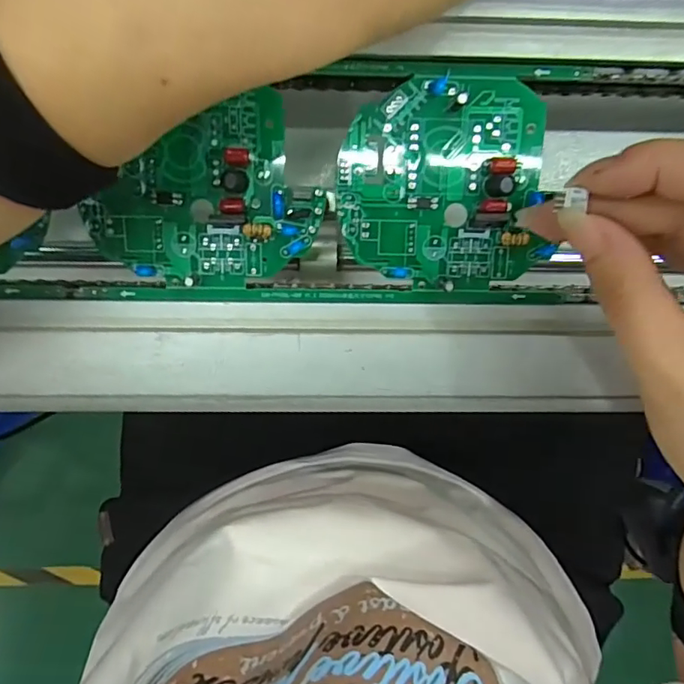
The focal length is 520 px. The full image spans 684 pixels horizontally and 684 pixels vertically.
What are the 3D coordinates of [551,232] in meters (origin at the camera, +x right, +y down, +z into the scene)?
(0.069, -0.036, 0.173)

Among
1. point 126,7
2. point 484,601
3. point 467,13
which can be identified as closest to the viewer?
point 126,7

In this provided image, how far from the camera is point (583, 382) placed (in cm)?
22.8

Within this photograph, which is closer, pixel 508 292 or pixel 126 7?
pixel 126 7

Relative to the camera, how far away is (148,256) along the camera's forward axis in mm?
221

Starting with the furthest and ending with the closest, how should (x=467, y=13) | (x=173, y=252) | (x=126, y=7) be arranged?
1. (x=173, y=252)
2. (x=467, y=13)
3. (x=126, y=7)

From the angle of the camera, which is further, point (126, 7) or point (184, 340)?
point (184, 340)

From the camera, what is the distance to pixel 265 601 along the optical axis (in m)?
0.25

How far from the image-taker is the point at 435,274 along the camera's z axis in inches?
8.96

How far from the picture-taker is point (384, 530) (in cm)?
29.4

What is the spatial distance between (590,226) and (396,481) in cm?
23.3

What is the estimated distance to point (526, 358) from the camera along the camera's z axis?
0.23 meters

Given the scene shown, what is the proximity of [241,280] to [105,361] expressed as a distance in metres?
0.07

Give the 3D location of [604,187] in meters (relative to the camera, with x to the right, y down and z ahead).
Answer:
(0.078, -0.046, 0.155)

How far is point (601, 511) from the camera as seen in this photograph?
41.1 cm

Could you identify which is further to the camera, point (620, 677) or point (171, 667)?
point (620, 677)

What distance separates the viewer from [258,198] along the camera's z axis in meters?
0.22

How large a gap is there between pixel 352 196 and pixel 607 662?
0.41 m

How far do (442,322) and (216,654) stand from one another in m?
0.17

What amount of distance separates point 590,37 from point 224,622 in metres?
0.29

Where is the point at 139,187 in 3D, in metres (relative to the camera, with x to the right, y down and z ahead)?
(-0.082, -0.063, 0.213)

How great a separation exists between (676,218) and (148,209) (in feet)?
0.62

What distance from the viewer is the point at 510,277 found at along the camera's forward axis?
0.23m
